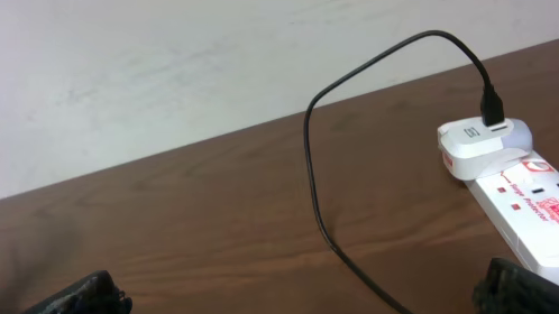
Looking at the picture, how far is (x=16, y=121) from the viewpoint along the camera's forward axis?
650 millimetres

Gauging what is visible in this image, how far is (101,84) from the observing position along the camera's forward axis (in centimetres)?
60.3

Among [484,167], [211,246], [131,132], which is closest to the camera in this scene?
[484,167]

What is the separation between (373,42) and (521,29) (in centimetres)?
21.4

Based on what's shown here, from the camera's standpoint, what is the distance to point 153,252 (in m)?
0.419

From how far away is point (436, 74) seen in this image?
0.563m

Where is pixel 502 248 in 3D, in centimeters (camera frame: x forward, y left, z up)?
(26.9, -17.0, -7.0)

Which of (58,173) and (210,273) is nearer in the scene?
(210,273)

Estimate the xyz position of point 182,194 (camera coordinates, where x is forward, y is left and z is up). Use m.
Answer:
(0.511, 0.135, -0.053)

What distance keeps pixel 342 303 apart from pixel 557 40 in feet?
1.706

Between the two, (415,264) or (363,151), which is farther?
(363,151)

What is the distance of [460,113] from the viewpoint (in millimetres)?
446

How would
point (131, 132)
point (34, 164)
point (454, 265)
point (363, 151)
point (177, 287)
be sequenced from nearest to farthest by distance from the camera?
point (454, 265)
point (177, 287)
point (363, 151)
point (131, 132)
point (34, 164)

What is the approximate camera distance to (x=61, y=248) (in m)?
0.498

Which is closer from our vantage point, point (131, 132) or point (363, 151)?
point (363, 151)

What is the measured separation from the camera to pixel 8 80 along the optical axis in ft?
2.006

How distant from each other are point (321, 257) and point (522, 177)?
0.181 m

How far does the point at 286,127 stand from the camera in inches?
22.81

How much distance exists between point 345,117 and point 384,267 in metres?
0.291

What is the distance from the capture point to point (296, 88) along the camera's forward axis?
58.4 cm

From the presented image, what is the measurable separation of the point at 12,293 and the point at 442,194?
508 mm

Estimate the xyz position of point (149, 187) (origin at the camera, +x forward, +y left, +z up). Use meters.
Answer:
(0.563, 0.198, -0.048)

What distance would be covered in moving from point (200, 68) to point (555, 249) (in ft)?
1.655
